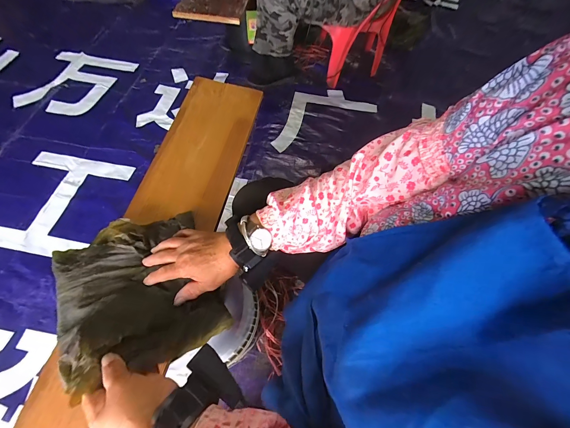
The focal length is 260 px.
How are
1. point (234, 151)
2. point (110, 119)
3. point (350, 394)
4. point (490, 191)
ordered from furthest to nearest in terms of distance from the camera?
point (110, 119) > point (234, 151) > point (350, 394) > point (490, 191)

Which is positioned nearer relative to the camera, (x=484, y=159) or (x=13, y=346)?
(x=484, y=159)

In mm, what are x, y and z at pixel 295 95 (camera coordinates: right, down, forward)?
(51, -577, 1280)

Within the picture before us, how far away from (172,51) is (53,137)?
0.703 m

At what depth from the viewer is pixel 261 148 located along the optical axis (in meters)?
1.118

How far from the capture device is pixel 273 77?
4.376 feet

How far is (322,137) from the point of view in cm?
116.9

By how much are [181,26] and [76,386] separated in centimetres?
171.0

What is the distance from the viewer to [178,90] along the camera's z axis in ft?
4.179

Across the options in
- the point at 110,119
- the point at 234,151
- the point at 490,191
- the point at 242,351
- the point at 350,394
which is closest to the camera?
the point at 490,191

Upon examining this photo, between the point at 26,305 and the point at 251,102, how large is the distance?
887 mm

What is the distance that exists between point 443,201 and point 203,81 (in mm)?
600

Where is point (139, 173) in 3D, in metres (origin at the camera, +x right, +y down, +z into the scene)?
(-0.568, -0.158, 1.029)

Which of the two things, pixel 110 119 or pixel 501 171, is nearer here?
pixel 501 171

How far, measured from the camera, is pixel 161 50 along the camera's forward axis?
1360 millimetres

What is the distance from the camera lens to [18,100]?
3.904 feet

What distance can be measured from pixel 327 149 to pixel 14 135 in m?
1.294

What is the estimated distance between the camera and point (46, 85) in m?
1.255

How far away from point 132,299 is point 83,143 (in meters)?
1.038

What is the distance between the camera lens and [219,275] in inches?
14.38

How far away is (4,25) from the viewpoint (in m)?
1.382

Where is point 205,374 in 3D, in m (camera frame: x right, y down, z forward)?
(-0.091, 0.183, 0.301)

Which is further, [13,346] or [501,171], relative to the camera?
[13,346]
